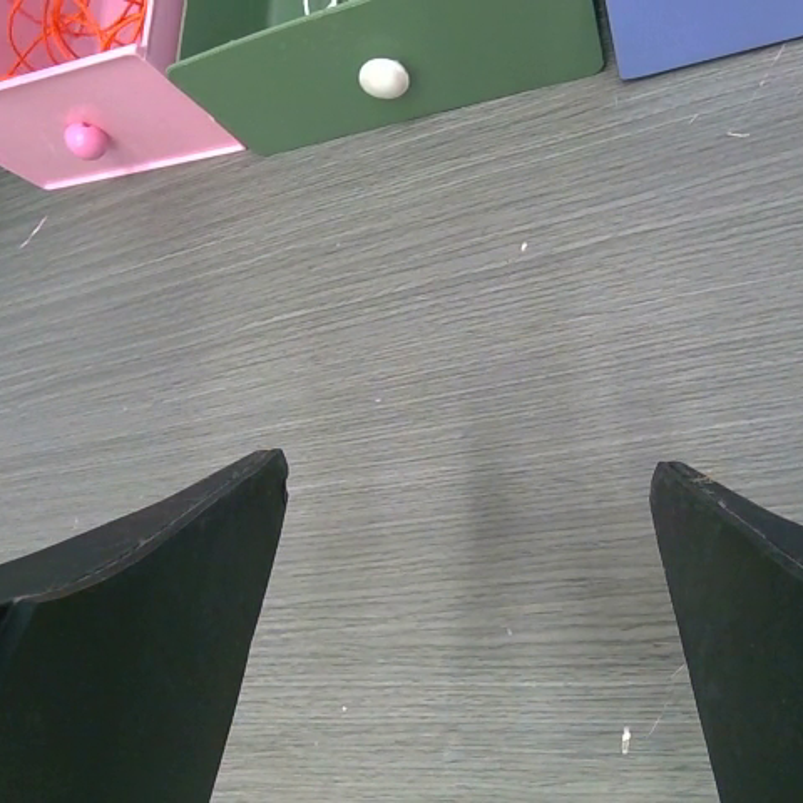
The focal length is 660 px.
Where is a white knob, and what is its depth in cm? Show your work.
Location: (383, 76)
Edges: (358, 79), (409, 79)
Apparent size = 409 - 358 = 51 px
True size ≈ 2.1 cm
Depth = focal length · true size / apparent size = 660 · 2.1 / 51 = 27.2 cm
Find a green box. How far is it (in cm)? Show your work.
Location: (271, 66)
Edges: (171, 77), (577, 77)
Apparent size = 577 - 171 = 406 px
True size ≈ 17.8 cm
Depth = focal length · true size / apparent size = 660 · 17.8 / 406 = 28.9 cm
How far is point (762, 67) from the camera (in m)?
0.26
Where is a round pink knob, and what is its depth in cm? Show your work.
Location: (86, 141)
Edges: (64, 134), (105, 148)
Apparent size = √((105 - 64)² + (148 - 134)²) = 43 px
True size ≈ 2.1 cm
Depth = focal length · true size / apparent size = 660 · 2.1 / 43 = 32.2 cm
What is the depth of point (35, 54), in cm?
38.3
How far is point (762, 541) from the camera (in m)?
0.10
